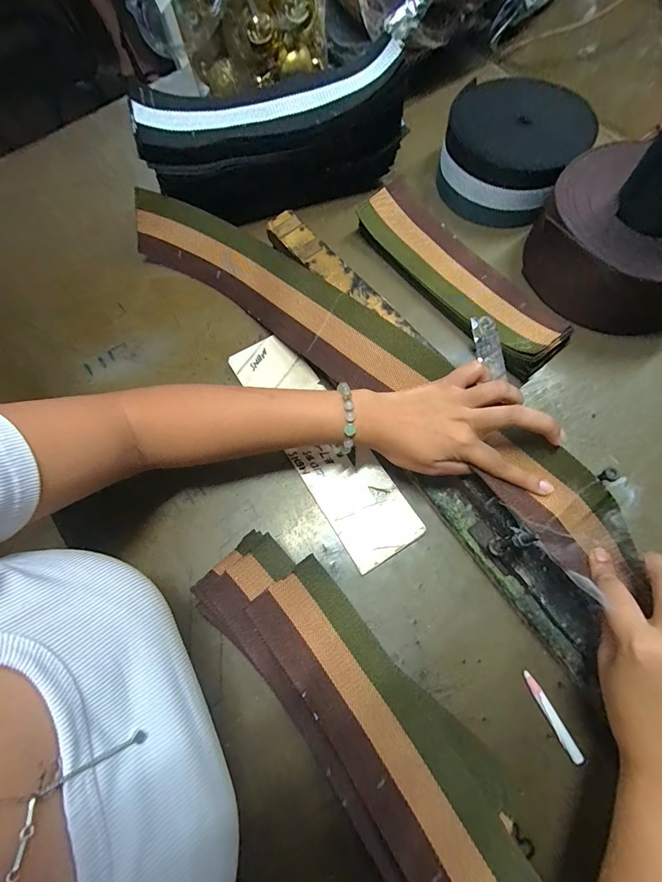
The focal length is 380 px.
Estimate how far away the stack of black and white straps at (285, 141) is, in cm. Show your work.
Opposite edges: (137, 153), (405, 96)
Actual size across the line of sight ≈ 32.9 cm
Size in the image = √((405 - 137)² + (153 - 96)²) = 274 px
Depth = focal length × actual size / size in the image = 380 × 32.9 / 274 = 45.6 cm
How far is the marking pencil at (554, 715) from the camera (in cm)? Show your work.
Opposite edges: (524, 671), (581, 766)
Actual size across the line of sight ≈ 9.1 cm
Size in the image = √((581 - 524)² + (766 - 671)²) = 111 px
Depth = focal length × actual size / size in the image = 380 × 9.1 / 111 = 31.2 cm
